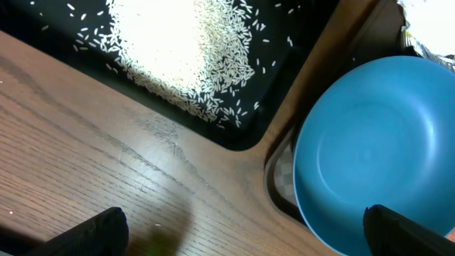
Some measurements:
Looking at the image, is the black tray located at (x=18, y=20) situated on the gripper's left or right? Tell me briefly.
Hmm, left.
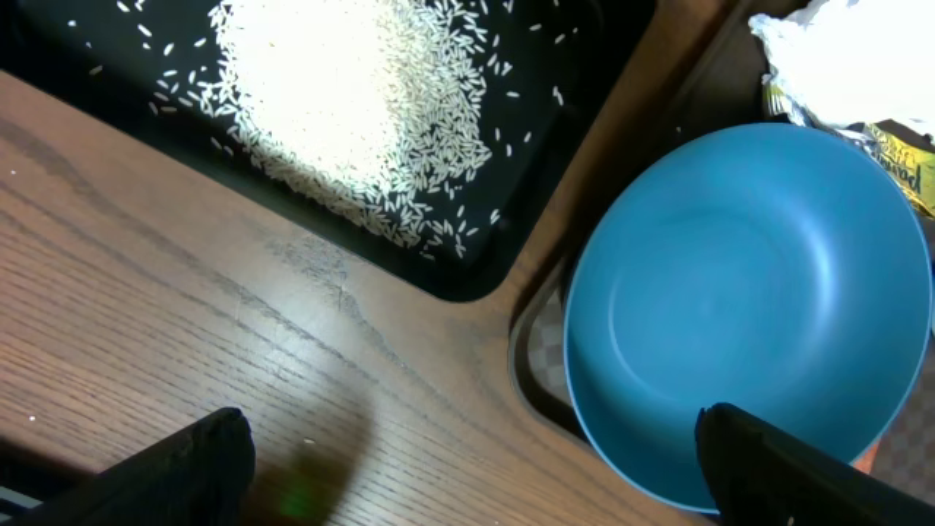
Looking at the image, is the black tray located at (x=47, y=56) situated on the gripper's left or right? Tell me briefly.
Hmm, left.
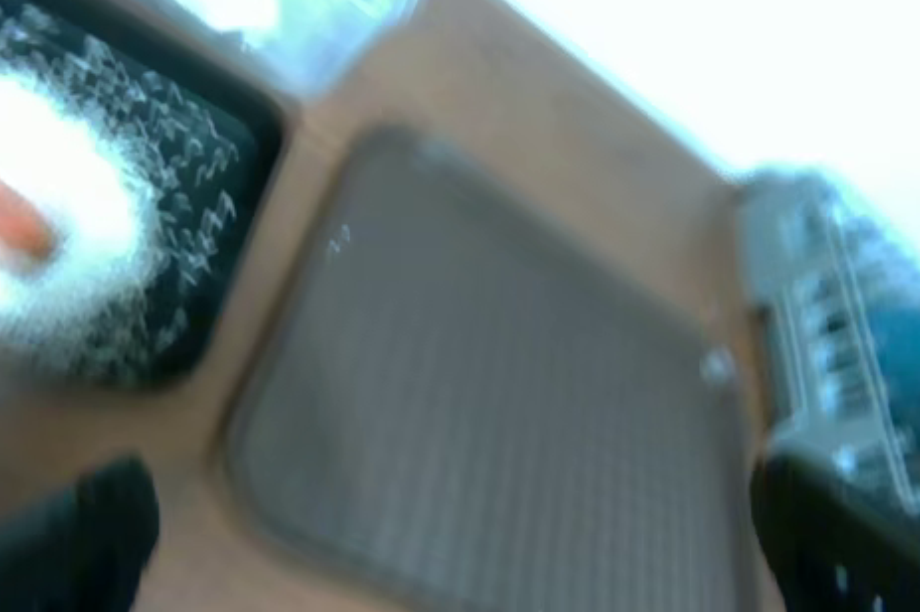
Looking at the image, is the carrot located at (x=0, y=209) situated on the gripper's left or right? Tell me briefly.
Hmm, left.
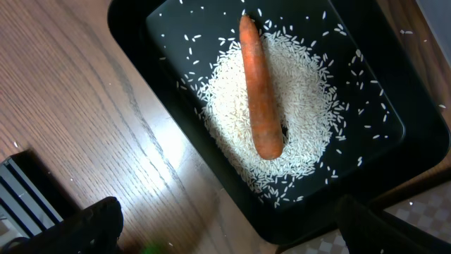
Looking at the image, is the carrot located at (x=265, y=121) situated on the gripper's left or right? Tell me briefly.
Hmm, right.
